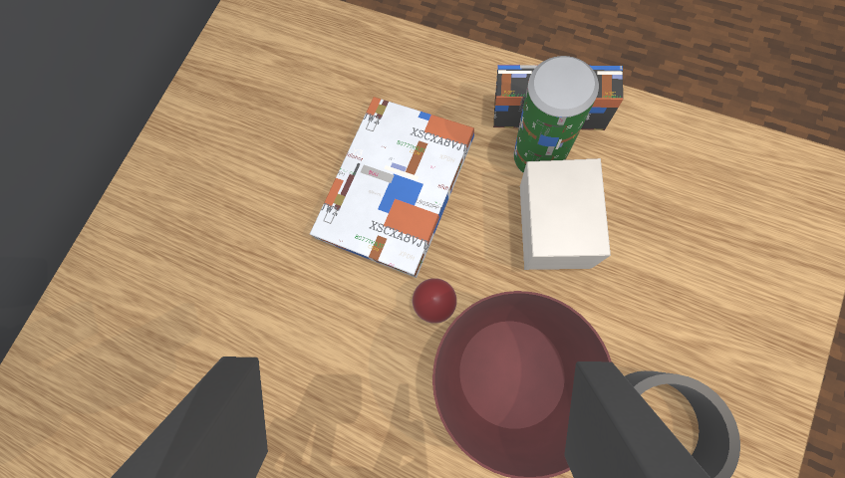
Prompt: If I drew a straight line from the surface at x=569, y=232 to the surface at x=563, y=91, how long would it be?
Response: 11.7 centimeters

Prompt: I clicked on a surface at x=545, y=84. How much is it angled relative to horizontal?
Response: 0°

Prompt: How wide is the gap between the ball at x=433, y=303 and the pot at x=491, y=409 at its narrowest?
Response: 1.8 centimeters

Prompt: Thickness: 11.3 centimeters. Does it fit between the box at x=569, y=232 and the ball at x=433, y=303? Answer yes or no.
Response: no

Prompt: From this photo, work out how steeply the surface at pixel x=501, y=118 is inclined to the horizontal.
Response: 90°

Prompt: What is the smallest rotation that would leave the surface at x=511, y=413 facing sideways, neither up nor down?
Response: 90°

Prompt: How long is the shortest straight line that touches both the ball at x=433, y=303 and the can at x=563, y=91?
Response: 14.1 centimeters

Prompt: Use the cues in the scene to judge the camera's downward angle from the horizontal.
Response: 75°

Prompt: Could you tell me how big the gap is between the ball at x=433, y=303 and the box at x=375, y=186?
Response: 1.1 centimeters

